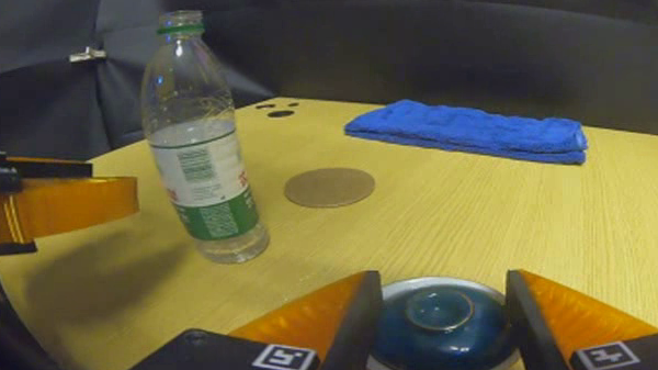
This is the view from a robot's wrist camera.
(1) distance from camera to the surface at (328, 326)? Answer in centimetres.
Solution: 10.6
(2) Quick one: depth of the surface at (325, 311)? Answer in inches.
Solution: 4.6
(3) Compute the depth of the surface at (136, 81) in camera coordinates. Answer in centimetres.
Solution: 96.9
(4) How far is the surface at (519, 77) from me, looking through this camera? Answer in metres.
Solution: 0.539
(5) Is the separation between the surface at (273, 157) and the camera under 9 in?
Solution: no
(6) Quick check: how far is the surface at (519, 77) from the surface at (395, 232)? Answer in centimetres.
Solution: 43.9
